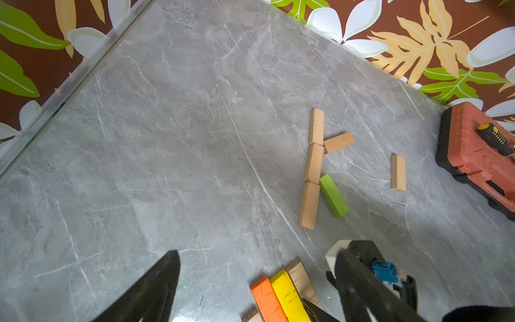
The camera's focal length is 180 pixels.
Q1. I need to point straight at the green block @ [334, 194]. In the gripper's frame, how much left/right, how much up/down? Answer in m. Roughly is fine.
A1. 0.15 m right, 0.12 m down

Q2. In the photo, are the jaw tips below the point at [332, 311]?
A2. No

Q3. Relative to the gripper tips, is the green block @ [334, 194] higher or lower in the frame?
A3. Higher

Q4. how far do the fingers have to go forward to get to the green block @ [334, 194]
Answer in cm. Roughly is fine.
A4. Roughly 21 cm

